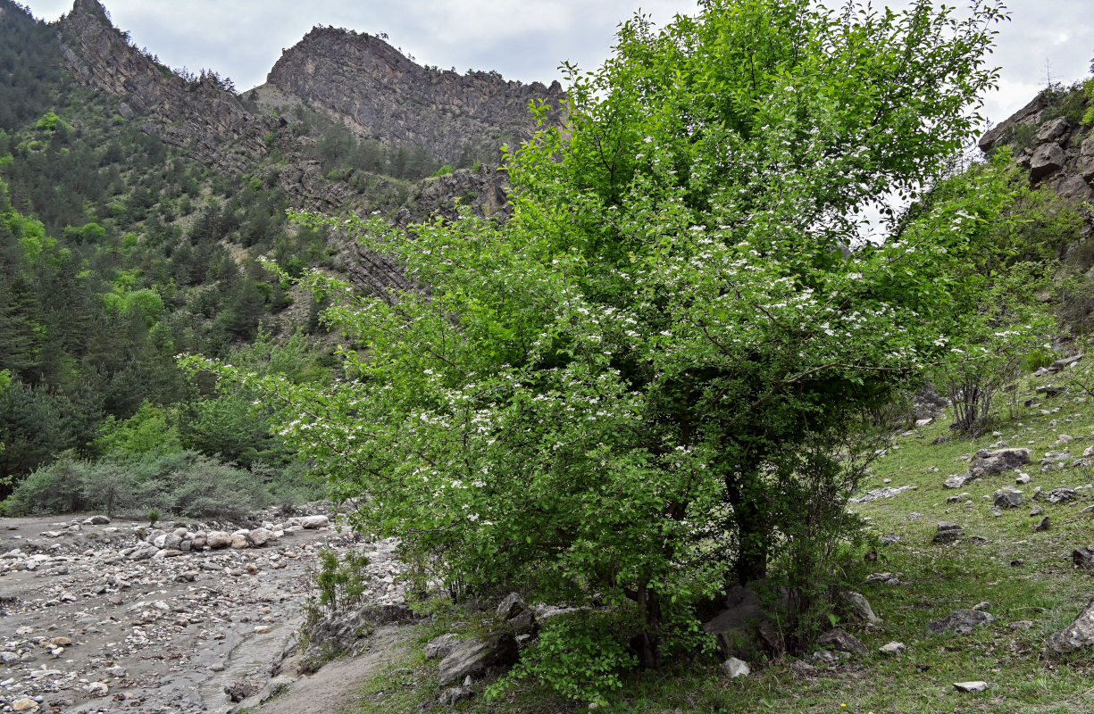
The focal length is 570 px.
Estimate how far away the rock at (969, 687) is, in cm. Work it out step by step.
Endpoints: (954, 687), (988, 685)
Real size ≈ 28.7 cm
Size in pixels = sqrt((988 - 954)^2 + (687 - 685)^2) = 34 px
Distance from the camera = focal length * real size / size in pixels = 570 * 28.7 / 34 = 481.1 cm
